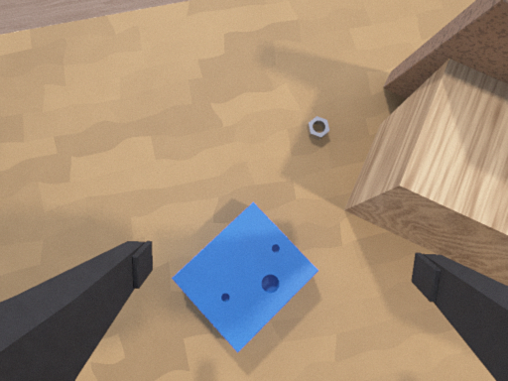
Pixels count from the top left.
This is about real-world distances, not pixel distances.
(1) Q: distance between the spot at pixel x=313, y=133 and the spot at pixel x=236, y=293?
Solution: ~4 inches
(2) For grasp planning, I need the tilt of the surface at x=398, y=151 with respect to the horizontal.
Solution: ~90 deg
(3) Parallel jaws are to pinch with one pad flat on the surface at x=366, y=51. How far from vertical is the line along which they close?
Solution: ~0 deg
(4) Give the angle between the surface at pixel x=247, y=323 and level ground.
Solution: ~0 deg
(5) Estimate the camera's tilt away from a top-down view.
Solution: ~11 deg
